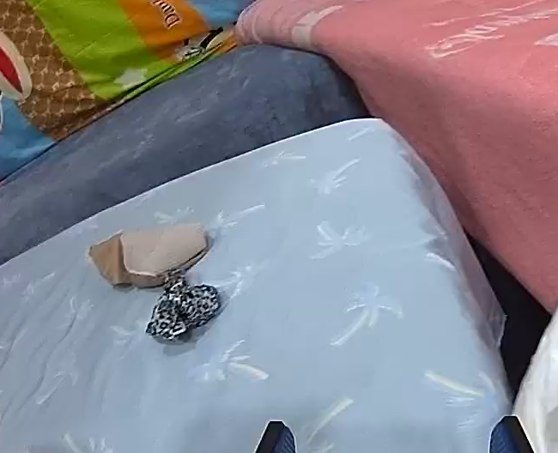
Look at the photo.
### What is the distance between the camera and the spot at pixel (238, 334)? Report lengths in cm.
34.6 cm.

### Please estimate how far the spot at pixel (417, 438) lies from the spot at pixel (247, 209). Report lengths in cm.
28.6 cm.

### Tell me the distance from the viewpoint to the spot at pixel (517, 292). Report lengths in cm.
53.6 cm.

### Which of these is closer to the viewer: the spot at pixel (540, 425) or the spot at pixel (247, 209)?
The spot at pixel (540, 425).

### How far is the spot at pixel (536, 199) from where the picture was taken? Report lengths in cm.
44.1 cm.

### At what distance from the camera does the spot at pixel (432, 396) appear? Report lengths in cm.
24.6 cm.

